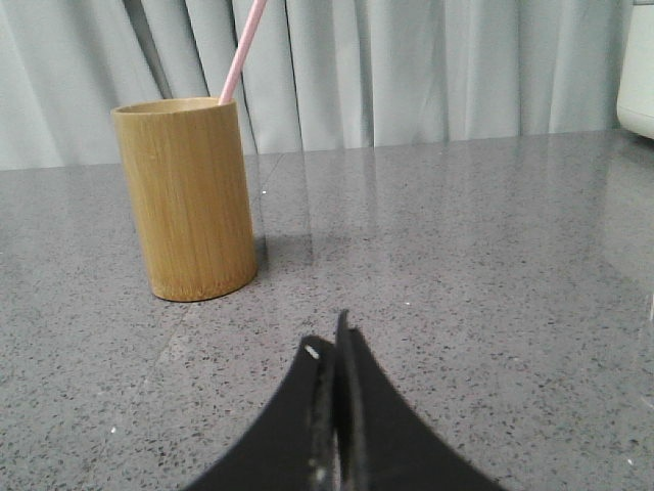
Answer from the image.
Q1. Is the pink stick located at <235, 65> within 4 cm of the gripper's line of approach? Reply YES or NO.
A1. NO.

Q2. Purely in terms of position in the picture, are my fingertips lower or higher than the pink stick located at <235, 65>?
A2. Lower.

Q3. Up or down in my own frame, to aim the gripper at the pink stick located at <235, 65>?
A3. Up.

